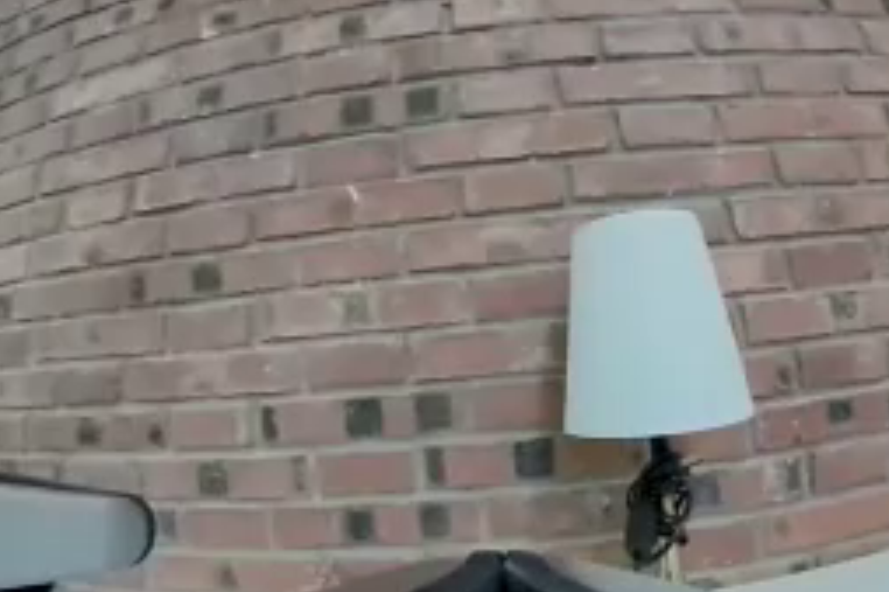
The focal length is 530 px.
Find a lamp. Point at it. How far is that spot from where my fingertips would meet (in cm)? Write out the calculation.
Where the fingertips would meet: pixel (468, 536), depth ≈ 10.7 cm
Lamp: pixel (652, 348), depth ≈ 38.6 cm
Forward = object depth − fingertip depth = 38.6 − 10.7 = 27.9 cm
Right of the fingertips ≈ 12.0 cm
Down from the fingertips ≈ -0.8 cm
Distance = √(forward² + right² + down²) = √(27.9² + 12.0² + (-0.8)²) = 30.4 cm
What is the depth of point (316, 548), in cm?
53.9
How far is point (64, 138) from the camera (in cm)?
61.9
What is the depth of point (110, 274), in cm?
58.9
